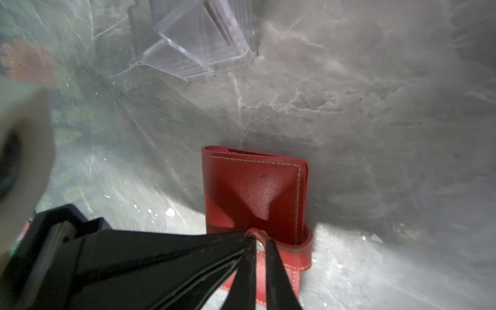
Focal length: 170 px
Query: Which horizontal and vertical shift centers the end effector on the red card holder at 254,184 (inches)?
Result: left: 0.0 in, then up: 0.8 in
Query: Please report the distance between the lens and the red card holder at 254,184. Answer in inches.
Result: 4.3 in
